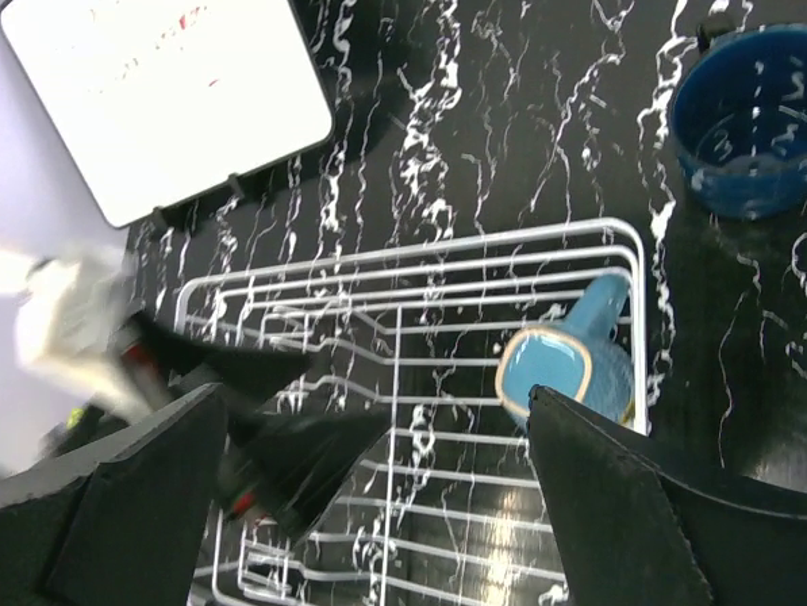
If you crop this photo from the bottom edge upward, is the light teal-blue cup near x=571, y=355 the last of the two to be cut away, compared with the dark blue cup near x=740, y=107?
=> no
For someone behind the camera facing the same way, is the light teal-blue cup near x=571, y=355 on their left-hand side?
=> no
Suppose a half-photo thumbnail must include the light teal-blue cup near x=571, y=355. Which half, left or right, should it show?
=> right
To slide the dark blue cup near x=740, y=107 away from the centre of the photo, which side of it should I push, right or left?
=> left
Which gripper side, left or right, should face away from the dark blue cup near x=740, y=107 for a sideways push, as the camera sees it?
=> left
